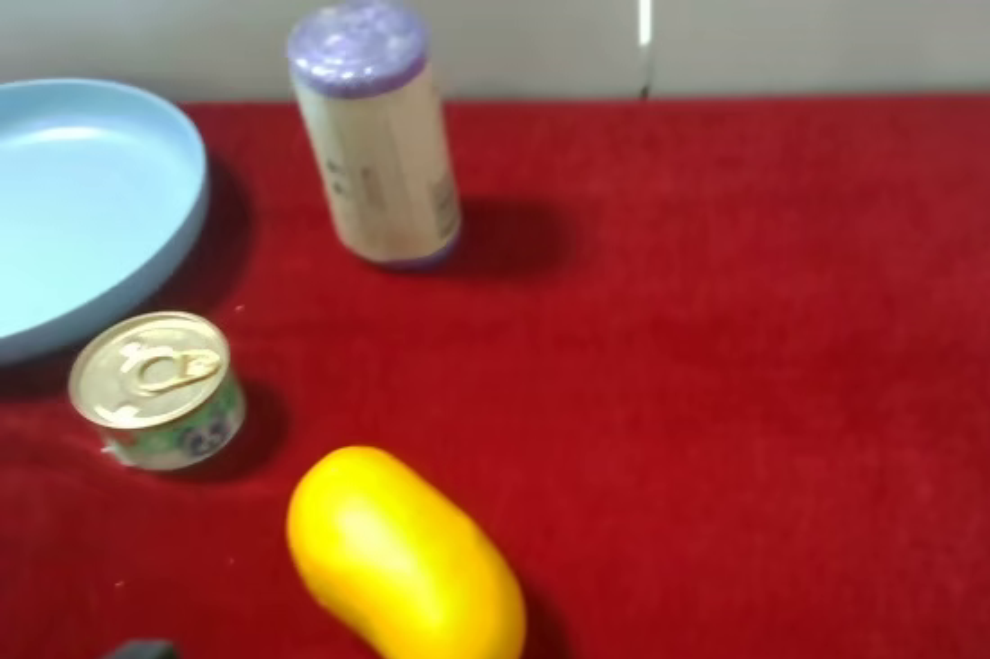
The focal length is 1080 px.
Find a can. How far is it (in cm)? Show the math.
Position in the image: (153, 386)
Edge pixels: (133, 319), (178, 467)
Size in pixels = sqrt((178 - 133)**2 + (467 - 319)**2) = 155 px
Actual size ~ 7.2 cm
Distance from the camera = focal length * actual size / size in pixels = 1080 * 7.2 / 155 = 50.2 cm
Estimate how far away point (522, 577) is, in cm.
43.7
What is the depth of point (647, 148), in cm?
60.8
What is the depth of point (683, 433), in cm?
48.0
